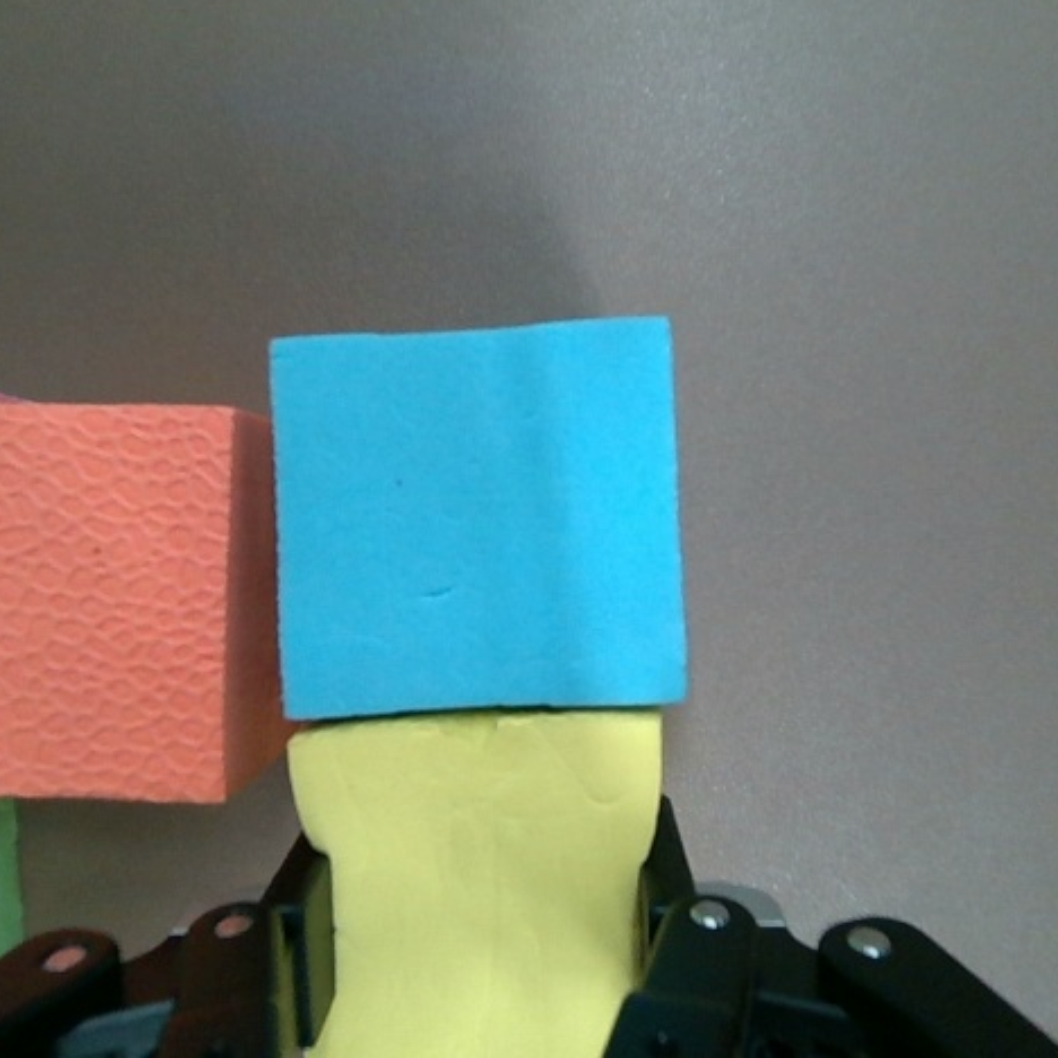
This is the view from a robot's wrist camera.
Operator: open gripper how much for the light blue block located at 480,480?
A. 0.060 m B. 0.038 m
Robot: A
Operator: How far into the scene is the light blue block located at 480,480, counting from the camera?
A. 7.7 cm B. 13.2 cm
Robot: B
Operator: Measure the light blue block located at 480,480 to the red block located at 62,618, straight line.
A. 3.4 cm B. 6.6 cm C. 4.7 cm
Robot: B
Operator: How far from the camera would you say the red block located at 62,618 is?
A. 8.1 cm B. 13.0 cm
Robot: B
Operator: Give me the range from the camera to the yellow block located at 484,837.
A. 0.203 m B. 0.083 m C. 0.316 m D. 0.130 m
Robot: D
